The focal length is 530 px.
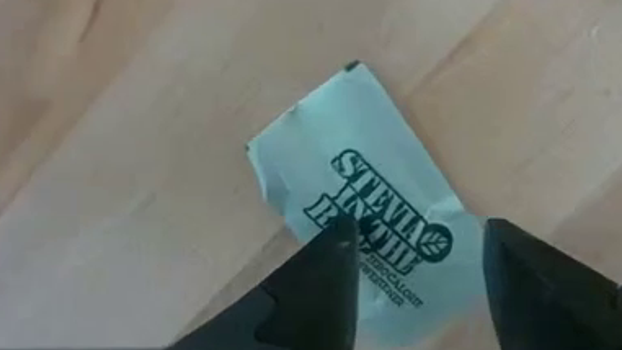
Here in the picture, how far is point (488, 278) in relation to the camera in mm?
100

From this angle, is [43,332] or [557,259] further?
[43,332]

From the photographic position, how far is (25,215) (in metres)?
0.111

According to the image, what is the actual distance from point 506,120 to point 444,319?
0.157 feet

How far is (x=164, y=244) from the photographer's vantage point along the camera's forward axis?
113 millimetres

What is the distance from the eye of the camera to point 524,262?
8.1 cm

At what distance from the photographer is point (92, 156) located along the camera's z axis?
10.7 centimetres

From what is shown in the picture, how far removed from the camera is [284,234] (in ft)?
0.369

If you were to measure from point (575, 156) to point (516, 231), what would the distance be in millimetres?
25

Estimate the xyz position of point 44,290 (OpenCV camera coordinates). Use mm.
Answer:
(-54, 23, 117)

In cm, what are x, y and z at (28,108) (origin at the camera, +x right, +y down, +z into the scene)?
(-5.2, -1.2, 10.4)

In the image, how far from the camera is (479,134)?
105mm

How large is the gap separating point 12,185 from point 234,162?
42 mm

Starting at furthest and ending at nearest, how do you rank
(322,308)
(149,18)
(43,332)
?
(43,332)
(149,18)
(322,308)

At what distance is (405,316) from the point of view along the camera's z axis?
0.119 metres

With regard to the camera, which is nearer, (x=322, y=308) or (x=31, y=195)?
(x=322, y=308)

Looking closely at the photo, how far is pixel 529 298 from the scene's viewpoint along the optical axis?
8.0 centimetres

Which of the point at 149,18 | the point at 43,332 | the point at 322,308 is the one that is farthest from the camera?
the point at 43,332

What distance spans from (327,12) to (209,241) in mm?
52

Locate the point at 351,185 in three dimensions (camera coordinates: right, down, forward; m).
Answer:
(0.009, 0.002, 0.108)

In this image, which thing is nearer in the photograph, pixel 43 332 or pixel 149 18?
pixel 149 18
